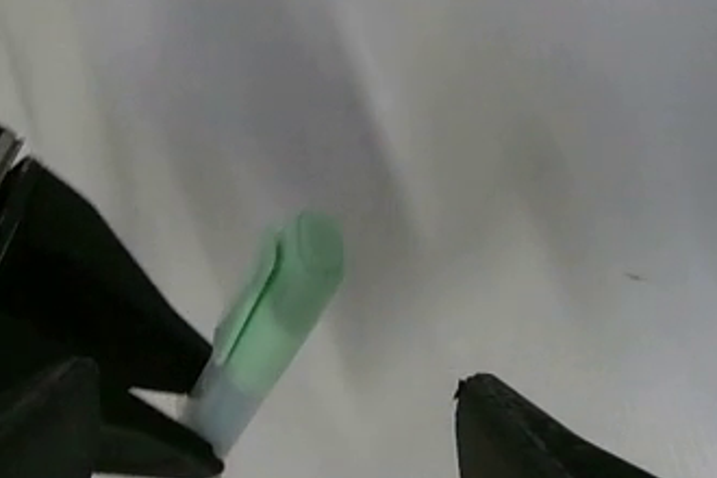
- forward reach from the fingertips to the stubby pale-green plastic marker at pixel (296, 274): 0.043 metres
